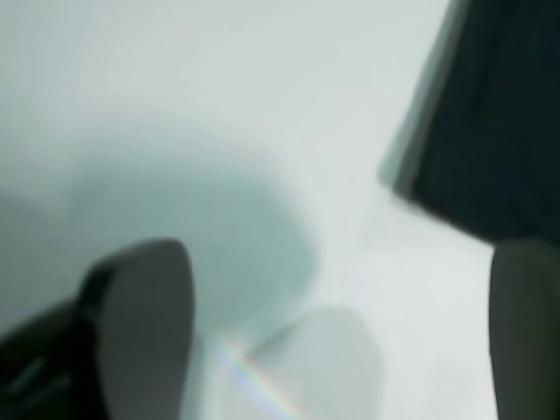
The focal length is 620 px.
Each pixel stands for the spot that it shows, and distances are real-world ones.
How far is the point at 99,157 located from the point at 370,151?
6.4 centimetres

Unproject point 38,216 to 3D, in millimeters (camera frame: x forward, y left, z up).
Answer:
(147, 53, -2)

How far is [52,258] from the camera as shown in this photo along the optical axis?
0.144 meters

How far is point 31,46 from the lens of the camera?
15.7cm

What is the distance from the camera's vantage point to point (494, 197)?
0.157 metres

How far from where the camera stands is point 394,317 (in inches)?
5.75

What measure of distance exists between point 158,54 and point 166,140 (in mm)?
22

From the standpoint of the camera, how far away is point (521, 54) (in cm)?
16.8

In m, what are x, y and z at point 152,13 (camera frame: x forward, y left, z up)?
(0.162, 0.030, 0.047)

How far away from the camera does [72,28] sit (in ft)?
0.522

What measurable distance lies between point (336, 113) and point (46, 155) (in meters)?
0.068

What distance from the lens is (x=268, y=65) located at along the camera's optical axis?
16.0 cm

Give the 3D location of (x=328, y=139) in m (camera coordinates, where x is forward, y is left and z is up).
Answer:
(0.156, -0.012, 0.017)

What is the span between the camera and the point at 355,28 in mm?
165

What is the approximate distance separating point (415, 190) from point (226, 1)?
2.60 inches

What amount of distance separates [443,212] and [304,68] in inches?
1.97

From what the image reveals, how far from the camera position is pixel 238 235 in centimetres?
14.8
